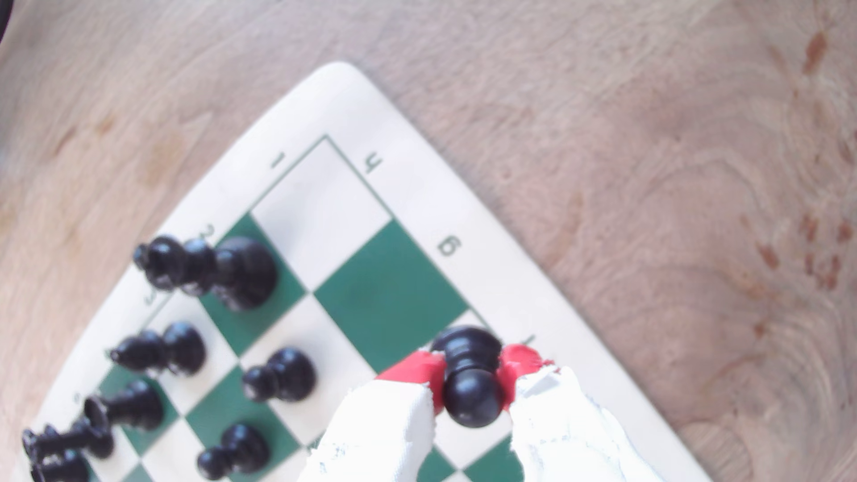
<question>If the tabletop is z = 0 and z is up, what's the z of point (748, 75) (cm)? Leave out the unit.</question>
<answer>0.0</answer>
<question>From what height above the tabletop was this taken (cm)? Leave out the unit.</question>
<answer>16.8</answer>
